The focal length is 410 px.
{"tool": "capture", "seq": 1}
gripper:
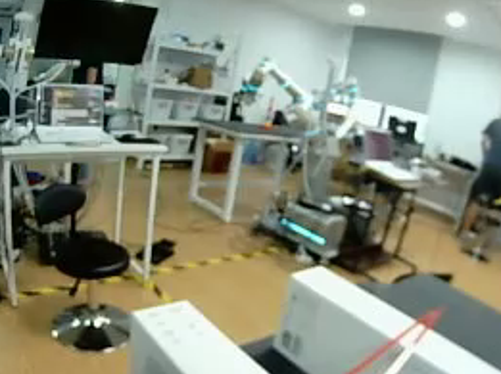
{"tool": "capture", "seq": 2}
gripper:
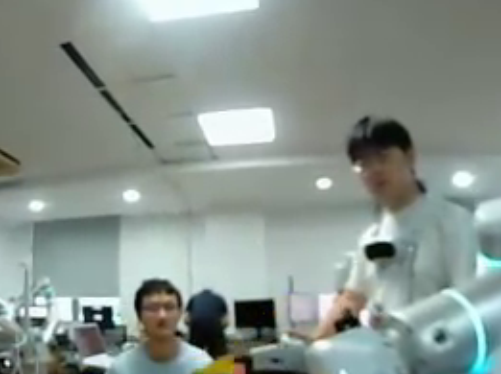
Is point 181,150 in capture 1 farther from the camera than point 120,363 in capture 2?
yep
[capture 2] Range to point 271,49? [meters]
2.47 meters
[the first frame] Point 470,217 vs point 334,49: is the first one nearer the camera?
yep
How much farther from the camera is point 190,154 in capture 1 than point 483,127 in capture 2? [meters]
1.49 meters
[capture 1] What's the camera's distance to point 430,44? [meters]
5.06 meters
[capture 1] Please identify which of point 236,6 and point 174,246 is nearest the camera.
point 174,246
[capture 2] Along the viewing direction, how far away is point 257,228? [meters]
5.32 meters
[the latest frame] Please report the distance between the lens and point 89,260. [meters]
5.26 meters
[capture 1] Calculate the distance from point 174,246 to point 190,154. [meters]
2.55 meters
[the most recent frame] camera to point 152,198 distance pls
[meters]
5.03 meters
